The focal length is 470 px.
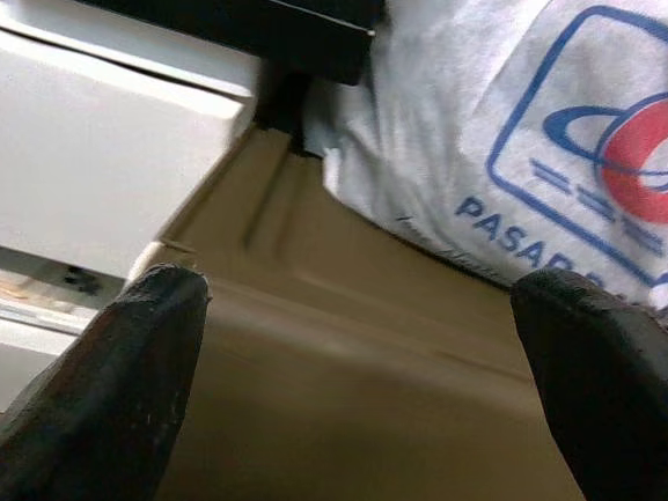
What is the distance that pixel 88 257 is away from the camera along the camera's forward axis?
331 millimetres

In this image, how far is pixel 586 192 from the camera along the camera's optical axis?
23.8 cm

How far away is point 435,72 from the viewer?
255 millimetres

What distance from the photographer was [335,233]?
256 millimetres

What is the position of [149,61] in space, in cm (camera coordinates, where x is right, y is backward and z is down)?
(-10.5, -26.7, -10.7)

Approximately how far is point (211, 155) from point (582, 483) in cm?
25.1

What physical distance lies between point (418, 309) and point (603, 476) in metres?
0.152

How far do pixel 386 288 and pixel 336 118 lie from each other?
13.6cm

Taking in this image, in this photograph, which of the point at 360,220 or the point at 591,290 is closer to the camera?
the point at 591,290

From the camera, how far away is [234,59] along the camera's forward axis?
0.876 ft

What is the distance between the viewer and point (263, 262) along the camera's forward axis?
191 millimetres

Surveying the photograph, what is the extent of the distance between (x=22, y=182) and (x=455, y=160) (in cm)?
26.6

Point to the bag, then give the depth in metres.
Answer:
[556, 133], 0.232 metres

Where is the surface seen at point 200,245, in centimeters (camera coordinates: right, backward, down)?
(-4.9, -17.1, -0.2)

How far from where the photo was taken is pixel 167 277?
86 mm

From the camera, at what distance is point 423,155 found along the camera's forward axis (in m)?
0.263

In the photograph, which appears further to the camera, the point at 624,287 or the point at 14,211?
the point at 14,211

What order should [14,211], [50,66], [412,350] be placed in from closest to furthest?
[412,350]
[50,66]
[14,211]
